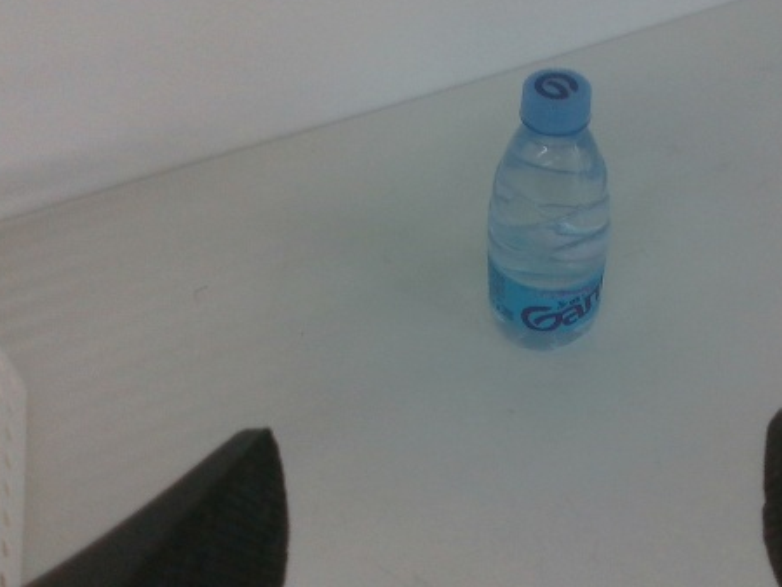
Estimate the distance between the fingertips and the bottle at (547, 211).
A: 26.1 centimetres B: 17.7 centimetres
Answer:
A
